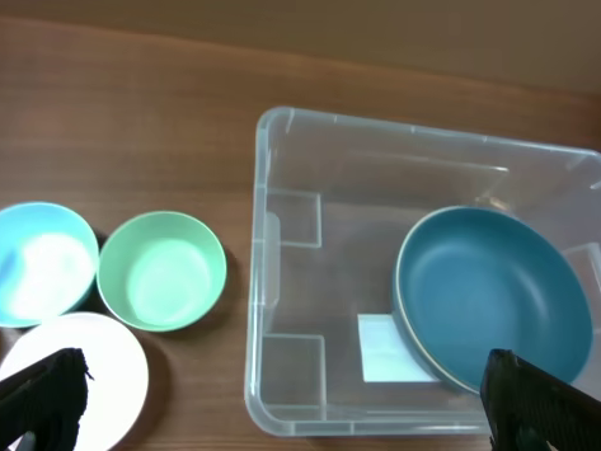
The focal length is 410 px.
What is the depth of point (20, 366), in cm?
35.1
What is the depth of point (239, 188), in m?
0.493
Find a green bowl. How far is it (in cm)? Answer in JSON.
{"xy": [162, 269], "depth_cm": 43.5}
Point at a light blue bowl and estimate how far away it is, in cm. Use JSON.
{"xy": [24, 263], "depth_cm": 41.3}
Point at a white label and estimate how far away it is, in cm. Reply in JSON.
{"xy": [389, 347], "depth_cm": 44.3}
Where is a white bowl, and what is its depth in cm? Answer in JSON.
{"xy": [116, 376], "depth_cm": 38.3}
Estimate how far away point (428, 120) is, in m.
0.594
